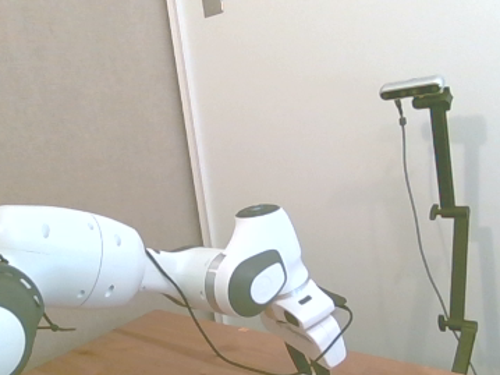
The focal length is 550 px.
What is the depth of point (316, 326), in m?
0.814
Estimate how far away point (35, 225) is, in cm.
53.8
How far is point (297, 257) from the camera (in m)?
0.823
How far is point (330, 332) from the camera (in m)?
0.813
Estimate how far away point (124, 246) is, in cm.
59.8
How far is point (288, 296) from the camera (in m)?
0.832
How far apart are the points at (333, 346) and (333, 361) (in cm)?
2.4
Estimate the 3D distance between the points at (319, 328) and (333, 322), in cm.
2.4
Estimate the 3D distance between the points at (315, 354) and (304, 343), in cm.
2.8
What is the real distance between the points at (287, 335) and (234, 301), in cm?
20.2
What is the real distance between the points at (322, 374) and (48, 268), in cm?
51.7
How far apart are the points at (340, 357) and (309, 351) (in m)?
0.056
